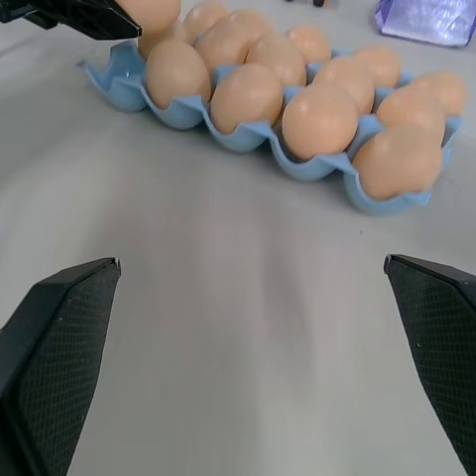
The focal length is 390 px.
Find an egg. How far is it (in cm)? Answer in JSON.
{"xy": [321, 114], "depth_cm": 21.3}
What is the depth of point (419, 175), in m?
0.207
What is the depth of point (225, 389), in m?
0.154
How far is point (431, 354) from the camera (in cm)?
8.1
